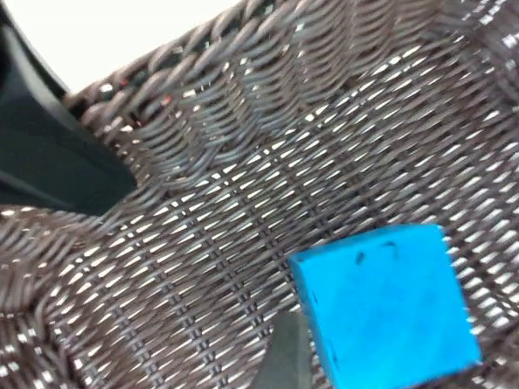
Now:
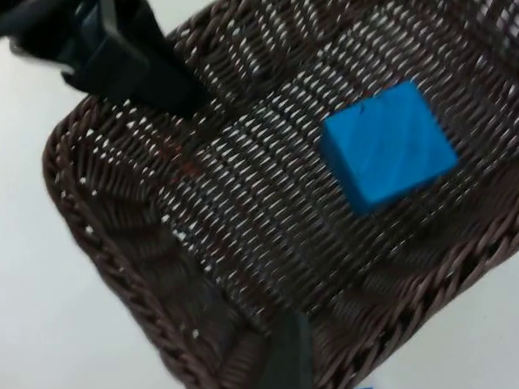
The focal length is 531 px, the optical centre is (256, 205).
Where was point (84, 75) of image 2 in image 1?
moved
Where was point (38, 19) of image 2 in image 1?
out of view
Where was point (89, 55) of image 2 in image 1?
moved
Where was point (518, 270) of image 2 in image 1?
out of view
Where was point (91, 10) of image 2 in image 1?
moved
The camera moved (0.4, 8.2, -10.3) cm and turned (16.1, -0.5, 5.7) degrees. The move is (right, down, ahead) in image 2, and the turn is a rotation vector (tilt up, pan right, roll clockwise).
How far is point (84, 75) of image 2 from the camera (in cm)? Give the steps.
Match in image 1: it moved, so can't triangulate
Depth ≈ 20.7 cm
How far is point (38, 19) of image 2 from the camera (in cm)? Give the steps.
Match in image 1: out of view, so can't triangulate
Depth ≈ 21.4 cm
